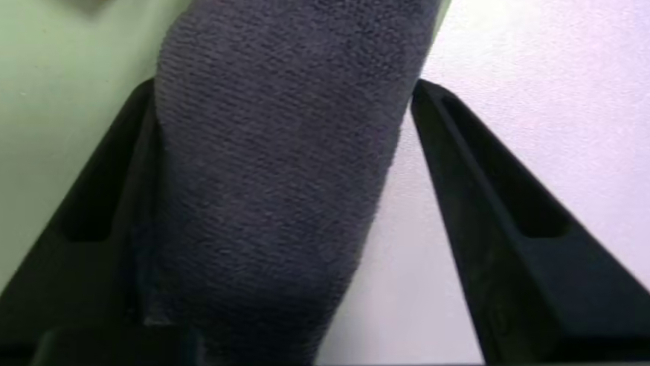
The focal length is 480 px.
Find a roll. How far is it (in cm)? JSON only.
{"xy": [291, 103], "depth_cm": 10.1}
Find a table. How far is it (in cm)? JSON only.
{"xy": [596, 27], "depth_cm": 13.2}
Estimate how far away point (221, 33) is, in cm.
10.2
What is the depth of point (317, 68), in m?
0.101
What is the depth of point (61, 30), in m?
0.131
